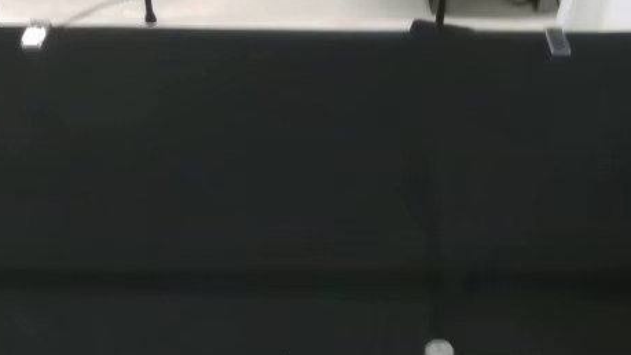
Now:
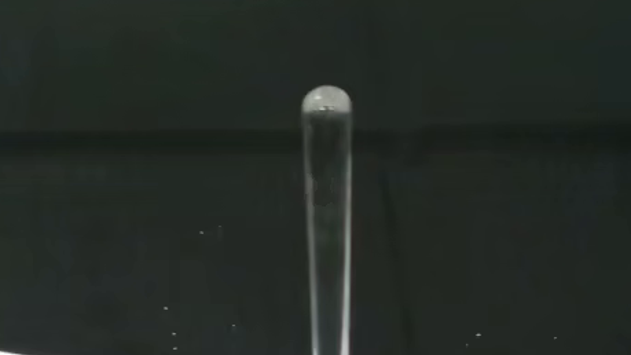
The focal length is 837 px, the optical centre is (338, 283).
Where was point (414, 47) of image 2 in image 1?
[464, 193]
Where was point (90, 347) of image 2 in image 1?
out of view
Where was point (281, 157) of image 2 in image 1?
[352, 289]
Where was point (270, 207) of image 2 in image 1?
[344, 333]
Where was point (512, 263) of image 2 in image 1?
out of view
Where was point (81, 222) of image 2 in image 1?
[191, 343]
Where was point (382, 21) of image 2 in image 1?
[437, 169]
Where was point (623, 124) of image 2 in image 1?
out of view
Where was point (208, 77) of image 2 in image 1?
[291, 218]
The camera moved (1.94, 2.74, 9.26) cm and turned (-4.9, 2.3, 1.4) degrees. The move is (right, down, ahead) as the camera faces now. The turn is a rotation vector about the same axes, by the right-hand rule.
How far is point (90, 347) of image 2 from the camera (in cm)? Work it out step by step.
In image 1: out of view, so can't triangulate
Depth ≈ 39.5 cm
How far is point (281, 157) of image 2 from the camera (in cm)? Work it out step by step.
In image 1: (352, 289)
Lens distortion: small
Without the rotation = (352, 289) rotated by (4.9, -2.3, -1.4) degrees = (318, 217)
Disparity in y = 217 - 157 = 60 px
Pixels from centre = 217 - 283 = -66 px
Depth = (focal length * move down - pixels from centre * move ahead) / disparity = (837 * 2.74 - (-66) * 9.26) / 60 = (2293.38 - (-611.16)) / 60 = 2904.54 / 60 = 48.4 cm
